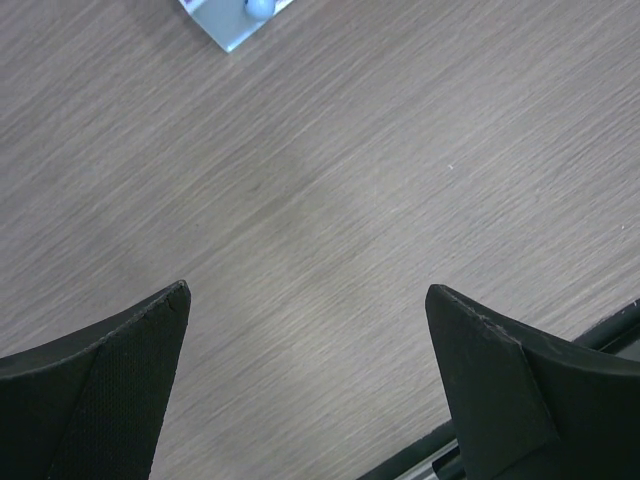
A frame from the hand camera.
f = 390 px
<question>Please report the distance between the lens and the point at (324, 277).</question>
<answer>~30.7 cm</answer>
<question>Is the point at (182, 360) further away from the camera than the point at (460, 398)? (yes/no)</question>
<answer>yes</answer>
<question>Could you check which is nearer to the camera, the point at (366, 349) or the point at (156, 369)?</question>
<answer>the point at (156, 369)</answer>
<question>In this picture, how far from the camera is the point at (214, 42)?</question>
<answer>~28.2 cm</answer>
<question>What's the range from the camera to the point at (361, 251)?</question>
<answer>~30.5 cm</answer>
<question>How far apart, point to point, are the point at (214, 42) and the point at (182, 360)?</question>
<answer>~24.6 cm</answer>
